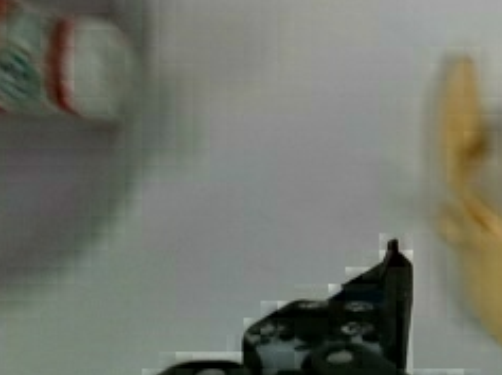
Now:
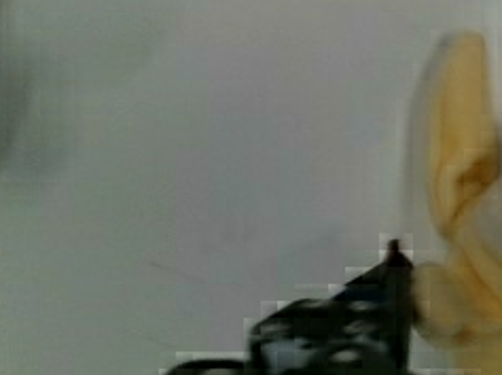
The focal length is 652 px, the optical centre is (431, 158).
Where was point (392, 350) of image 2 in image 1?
on the gripper
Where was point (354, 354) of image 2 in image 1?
on the gripper
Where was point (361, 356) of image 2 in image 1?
on the gripper
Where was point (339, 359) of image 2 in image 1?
on the gripper
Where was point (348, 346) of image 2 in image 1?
on the gripper
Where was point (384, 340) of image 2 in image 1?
on the gripper
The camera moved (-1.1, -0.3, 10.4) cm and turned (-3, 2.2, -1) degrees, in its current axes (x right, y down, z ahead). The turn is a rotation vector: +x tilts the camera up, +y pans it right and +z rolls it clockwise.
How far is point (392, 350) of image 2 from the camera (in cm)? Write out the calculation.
Same point in image 1: it moves with the camera, so can't triangulate
Depth by eye ≈ 11.5 cm
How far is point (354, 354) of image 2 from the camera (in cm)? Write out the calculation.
Same point in image 1: it moves with the camera, so can't triangulate
Depth by eye ≈ 10.2 cm
